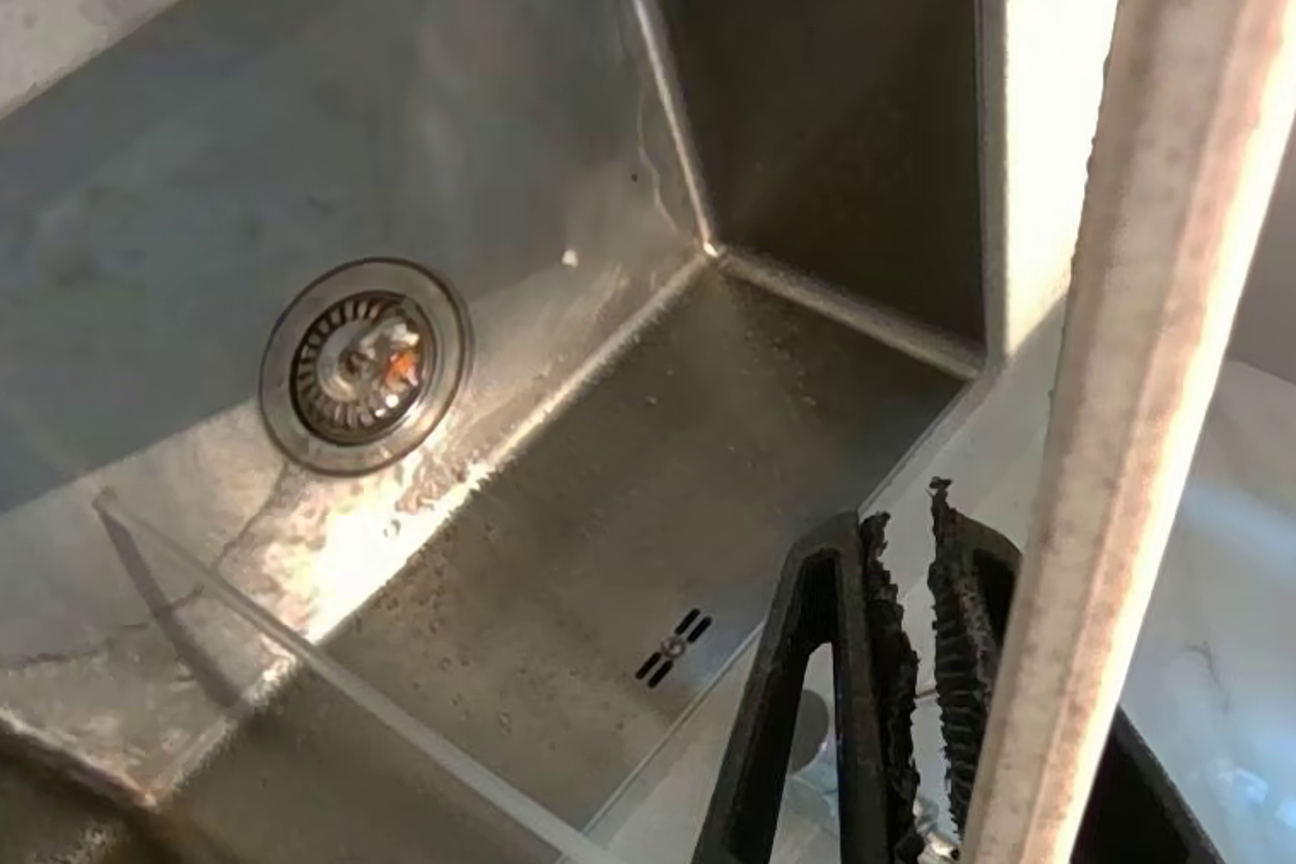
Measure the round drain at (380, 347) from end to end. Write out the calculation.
Physical size ≈ 11.6 cm
Edges: (282, 447), (443, 285)
Size in the image = sqrt((443 - 282)^2 + (447 - 285)^2) = 228 px
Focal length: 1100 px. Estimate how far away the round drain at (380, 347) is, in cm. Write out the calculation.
Distance = focal length * physical size / size in the image = 1100 * 11.6 / 228 = 56.0 cm
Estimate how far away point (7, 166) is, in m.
0.392
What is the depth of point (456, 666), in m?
0.596
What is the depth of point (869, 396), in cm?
66.1
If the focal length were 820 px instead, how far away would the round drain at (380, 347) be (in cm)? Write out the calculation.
Distance = focal length * physical size / size in the image = 820 * 11.6 / 228 = 41.7 cm
